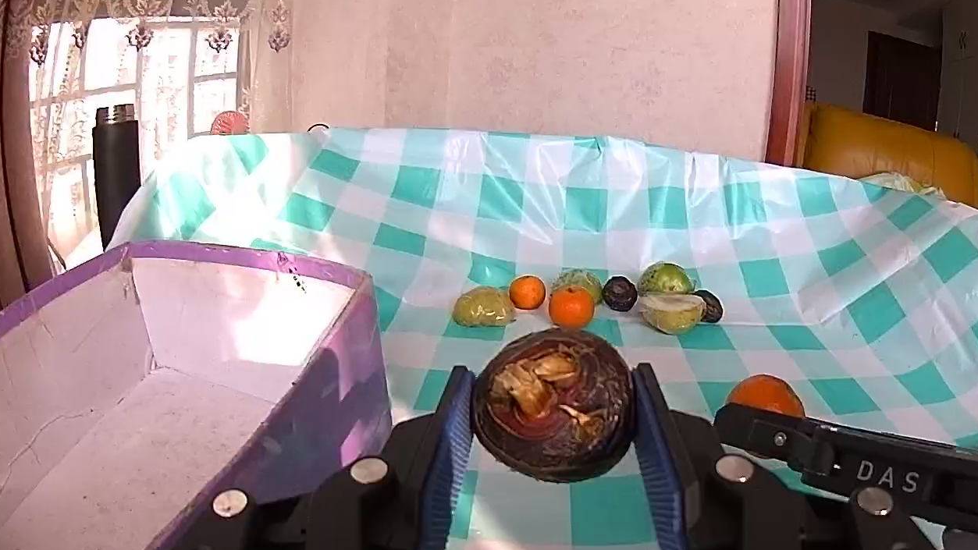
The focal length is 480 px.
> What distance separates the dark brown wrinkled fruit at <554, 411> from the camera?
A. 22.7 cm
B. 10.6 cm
B. 10.6 cm
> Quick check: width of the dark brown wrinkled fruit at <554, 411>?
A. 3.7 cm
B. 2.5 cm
A. 3.7 cm
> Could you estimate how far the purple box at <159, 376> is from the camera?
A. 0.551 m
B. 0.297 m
B. 0.297 m
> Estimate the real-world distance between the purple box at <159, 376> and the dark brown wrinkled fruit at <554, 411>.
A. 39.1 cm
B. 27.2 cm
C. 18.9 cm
A. 39.1 cm
